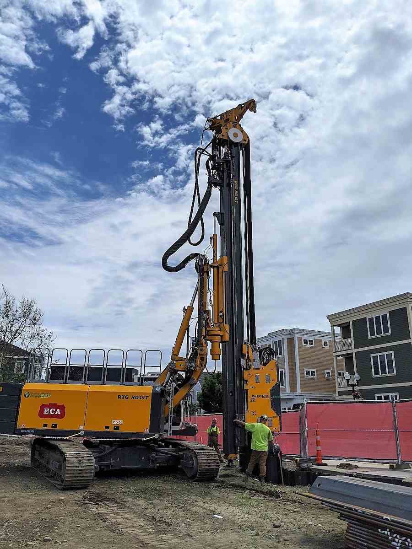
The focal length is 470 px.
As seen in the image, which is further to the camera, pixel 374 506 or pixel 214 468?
pixel 214 468

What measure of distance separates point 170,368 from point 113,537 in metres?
6.03

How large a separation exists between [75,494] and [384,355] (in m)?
26.3

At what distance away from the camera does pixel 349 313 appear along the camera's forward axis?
114 feet

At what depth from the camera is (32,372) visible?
1243 cm

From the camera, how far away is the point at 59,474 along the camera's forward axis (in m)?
10.6

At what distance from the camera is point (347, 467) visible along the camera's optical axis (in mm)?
11289

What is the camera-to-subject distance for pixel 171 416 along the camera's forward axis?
38.4ft

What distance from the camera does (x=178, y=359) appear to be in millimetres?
12578

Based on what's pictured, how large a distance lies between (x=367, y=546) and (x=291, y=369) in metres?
35.7

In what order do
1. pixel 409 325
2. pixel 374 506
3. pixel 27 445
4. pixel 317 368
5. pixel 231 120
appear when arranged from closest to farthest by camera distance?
pixel 374 506 < pixel 231 120 < pixel 27 445 < pixel 409 325 < pixel 317 368

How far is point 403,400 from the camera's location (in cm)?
1253

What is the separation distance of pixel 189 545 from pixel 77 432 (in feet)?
18.7

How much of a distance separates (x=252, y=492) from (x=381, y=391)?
79.3 ft

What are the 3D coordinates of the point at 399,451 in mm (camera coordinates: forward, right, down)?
(12008, 4914, 4495)

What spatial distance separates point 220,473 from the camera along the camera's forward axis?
12977 millimetres

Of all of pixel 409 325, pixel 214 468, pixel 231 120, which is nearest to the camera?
pixel 214 468

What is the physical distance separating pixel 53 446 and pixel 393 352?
2513 centimetres

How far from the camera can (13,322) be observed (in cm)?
2719

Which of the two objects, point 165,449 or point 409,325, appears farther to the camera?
point 409,325

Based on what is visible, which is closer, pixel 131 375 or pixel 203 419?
pixel 131 375

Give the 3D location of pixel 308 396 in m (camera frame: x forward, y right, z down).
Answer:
(39.97, 8.65, 10.36)

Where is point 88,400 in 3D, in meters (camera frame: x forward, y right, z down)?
(11.38, -2.84, 3.05)
